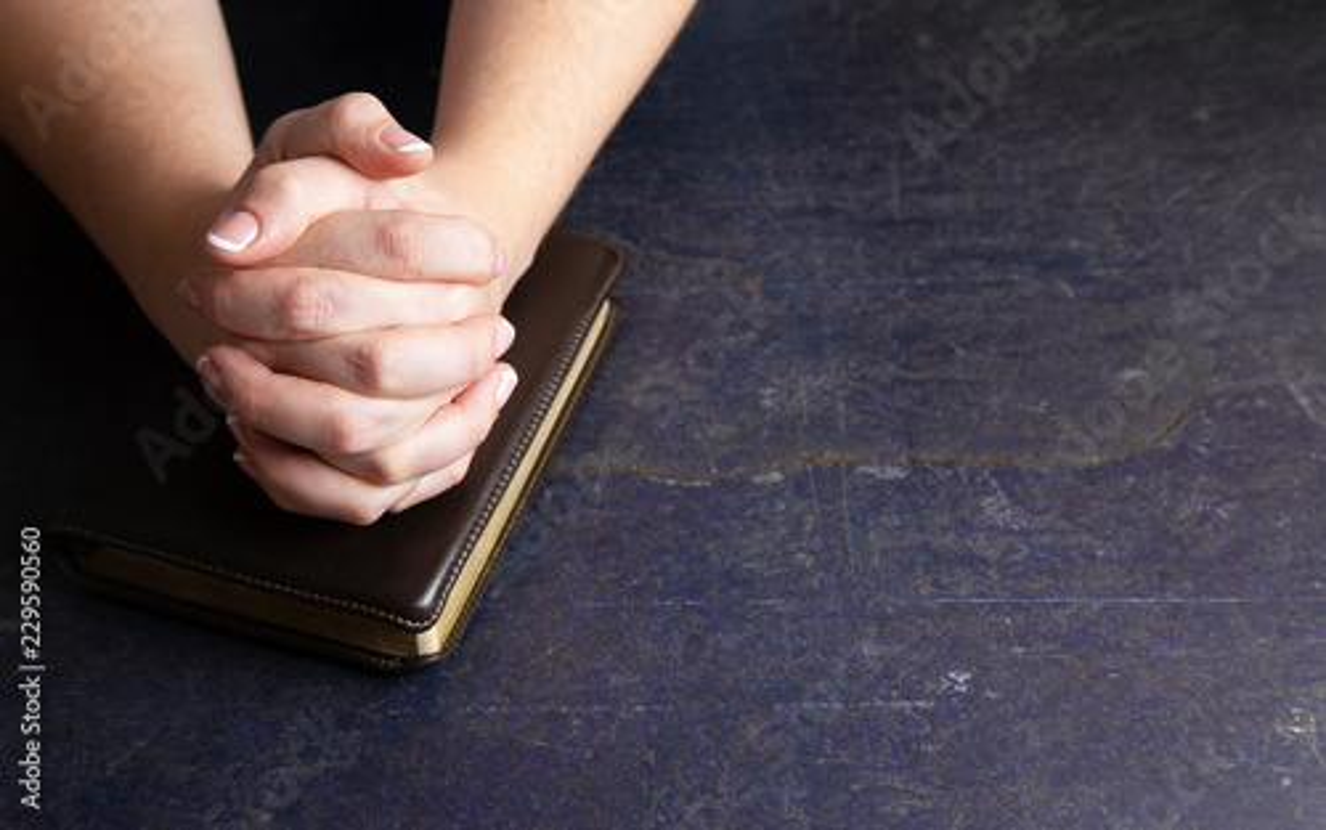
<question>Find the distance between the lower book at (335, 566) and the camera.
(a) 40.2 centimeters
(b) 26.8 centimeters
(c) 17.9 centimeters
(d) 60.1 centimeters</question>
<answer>(d) 60.1 centimeters</answer>
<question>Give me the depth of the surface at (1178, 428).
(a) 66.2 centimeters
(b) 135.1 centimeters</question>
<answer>(a) 66.2 centimeters</answer>
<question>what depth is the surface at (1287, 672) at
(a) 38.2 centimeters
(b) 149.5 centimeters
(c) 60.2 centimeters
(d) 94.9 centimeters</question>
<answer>(c) 60.2 centimeters</answer>
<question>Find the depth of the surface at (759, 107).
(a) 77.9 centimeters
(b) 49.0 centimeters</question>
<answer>(a) 77.9 centimeters</answer>
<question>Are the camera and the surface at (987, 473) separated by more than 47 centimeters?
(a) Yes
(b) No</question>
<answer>(a) Yes</answer>
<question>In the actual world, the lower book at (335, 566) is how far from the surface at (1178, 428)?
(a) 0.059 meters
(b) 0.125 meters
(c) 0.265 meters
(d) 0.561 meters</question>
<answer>(c) 0.265 meters</answer>
